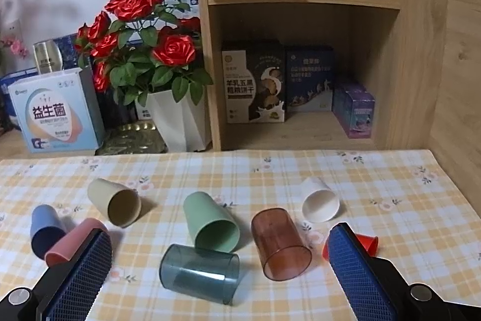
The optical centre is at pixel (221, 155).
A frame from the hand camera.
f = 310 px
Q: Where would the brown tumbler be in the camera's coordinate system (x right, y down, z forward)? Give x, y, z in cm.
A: (9.2, 14.2, 39.8)
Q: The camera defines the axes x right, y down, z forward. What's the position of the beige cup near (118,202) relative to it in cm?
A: (-17.7, 9.0, 52.8)
